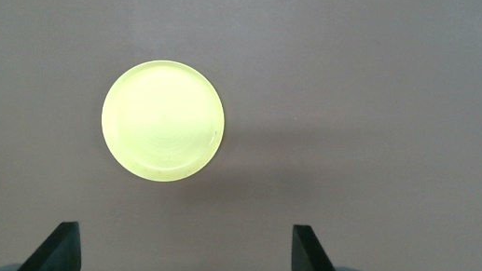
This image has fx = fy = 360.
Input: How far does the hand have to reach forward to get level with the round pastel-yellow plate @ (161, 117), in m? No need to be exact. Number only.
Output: 0.40
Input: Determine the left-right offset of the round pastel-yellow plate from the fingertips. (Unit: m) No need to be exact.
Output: 0.07 left
